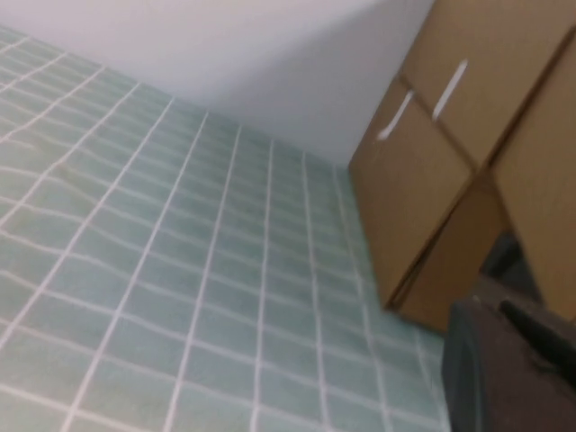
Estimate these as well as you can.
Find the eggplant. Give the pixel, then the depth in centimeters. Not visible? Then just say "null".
null
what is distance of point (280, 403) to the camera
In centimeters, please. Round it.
32
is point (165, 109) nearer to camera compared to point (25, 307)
no
